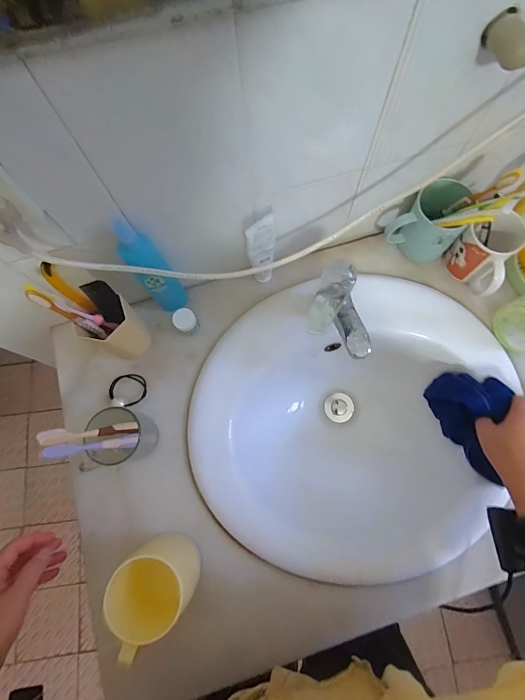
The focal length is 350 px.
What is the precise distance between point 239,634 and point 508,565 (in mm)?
359

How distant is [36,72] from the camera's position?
0.851 feet

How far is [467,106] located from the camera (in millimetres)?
399

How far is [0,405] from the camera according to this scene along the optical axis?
4.342ft

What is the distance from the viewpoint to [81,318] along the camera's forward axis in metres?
0.48

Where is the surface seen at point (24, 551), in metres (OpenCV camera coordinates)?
(-0.277, 0.236, 0.425)

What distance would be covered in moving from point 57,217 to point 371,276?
47.6cm

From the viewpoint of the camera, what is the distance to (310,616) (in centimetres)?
48.4

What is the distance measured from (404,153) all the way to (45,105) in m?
0.40

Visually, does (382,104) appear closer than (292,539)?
Yes

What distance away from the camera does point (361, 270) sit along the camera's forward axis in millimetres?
613

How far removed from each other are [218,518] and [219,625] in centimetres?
13.3

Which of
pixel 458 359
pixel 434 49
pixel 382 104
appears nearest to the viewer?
pixel 434 49

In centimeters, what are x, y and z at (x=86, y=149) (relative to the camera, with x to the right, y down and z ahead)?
(-16.1, -18.4, 32.8)

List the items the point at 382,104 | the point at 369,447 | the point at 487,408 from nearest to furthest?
the point at 382,104
the point at 487,408
the point at 369,447

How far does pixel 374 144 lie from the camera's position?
41.2 cm

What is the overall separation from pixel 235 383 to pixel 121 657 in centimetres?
34.2

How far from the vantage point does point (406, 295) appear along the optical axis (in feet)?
1.97

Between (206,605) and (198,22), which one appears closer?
(198,22)

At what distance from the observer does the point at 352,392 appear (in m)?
0.67

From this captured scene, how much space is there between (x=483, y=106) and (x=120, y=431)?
626 mm

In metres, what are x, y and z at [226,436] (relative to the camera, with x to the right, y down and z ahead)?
(-0.053, 0.132, 0.538)

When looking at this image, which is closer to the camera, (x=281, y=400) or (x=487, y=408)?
(x=487, y=408)
